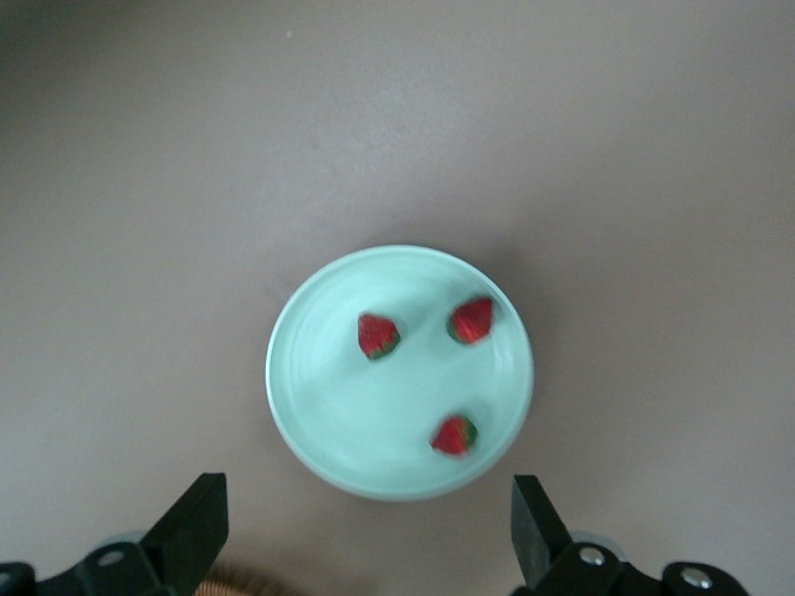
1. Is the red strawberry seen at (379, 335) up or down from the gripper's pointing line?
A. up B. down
A
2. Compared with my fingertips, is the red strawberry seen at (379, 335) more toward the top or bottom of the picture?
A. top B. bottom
A
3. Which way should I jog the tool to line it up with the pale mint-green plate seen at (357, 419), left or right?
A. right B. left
B
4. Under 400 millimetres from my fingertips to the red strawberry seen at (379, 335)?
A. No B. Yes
B
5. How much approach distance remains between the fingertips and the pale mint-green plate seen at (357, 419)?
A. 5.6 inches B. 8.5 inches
B
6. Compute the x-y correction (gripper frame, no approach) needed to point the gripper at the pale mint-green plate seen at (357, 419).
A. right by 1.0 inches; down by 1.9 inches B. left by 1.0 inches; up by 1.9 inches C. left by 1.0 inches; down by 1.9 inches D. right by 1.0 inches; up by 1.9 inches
C
